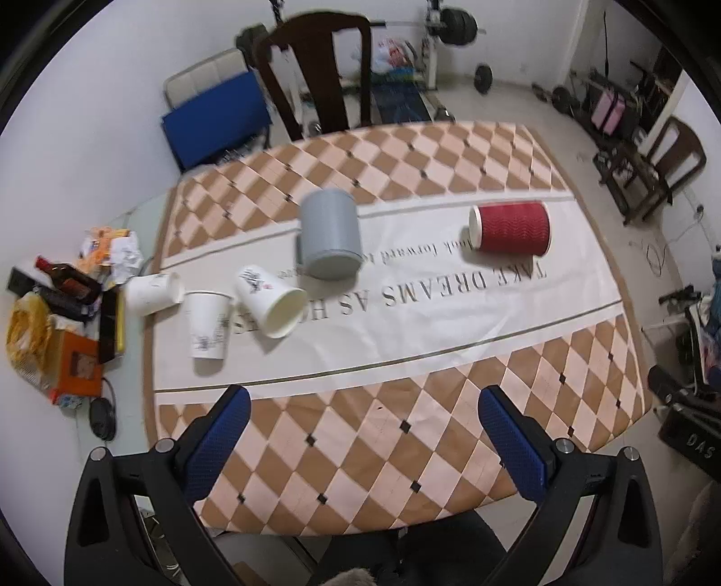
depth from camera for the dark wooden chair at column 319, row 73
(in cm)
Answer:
63.4 cm
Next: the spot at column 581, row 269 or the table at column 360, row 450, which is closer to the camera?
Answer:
The table at column 360, row 450
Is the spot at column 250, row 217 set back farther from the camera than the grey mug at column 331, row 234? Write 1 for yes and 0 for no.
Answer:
1
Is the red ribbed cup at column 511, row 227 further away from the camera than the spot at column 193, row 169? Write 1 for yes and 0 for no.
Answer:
0
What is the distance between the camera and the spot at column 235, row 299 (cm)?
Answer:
35.1 cm
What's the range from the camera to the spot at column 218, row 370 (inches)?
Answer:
12.6 in
